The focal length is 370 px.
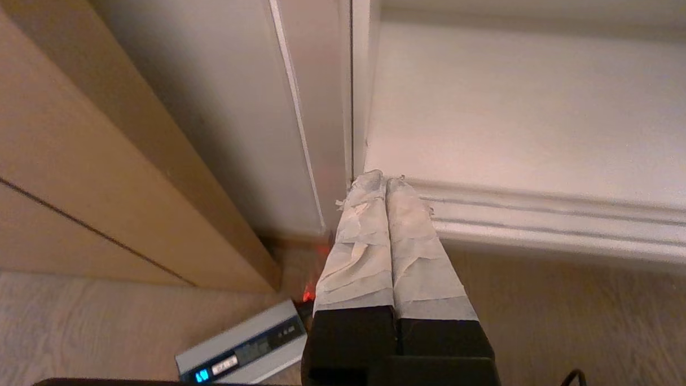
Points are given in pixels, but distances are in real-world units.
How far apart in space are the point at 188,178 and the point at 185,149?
2.6 centimetres

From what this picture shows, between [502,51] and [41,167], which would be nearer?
[41,167]

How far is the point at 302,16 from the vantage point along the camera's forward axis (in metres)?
0.286

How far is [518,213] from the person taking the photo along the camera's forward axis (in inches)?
28.11

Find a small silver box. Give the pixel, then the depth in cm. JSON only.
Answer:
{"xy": [240, 351], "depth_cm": 62.2}

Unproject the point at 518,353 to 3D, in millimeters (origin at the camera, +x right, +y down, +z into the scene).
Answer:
(319, 292, 656)

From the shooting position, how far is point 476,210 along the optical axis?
2.356 ft

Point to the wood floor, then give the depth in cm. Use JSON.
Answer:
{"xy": [97, 319], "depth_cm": 70.1}

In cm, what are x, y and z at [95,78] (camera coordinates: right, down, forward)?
(-13.9, -6.4, 20.5)

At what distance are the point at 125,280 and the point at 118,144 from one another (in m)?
0.595

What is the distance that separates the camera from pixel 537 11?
0.896 meters

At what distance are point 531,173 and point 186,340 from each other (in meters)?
0.752

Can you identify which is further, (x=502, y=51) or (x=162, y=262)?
(x=502, y=51)

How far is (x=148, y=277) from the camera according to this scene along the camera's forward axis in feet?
2.131

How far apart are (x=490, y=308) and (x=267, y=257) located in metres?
0.432

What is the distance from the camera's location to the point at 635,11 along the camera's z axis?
0.873 m

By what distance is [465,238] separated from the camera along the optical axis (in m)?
0.710

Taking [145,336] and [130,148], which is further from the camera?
[145,336]

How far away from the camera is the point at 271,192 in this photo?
56.0 centimetres
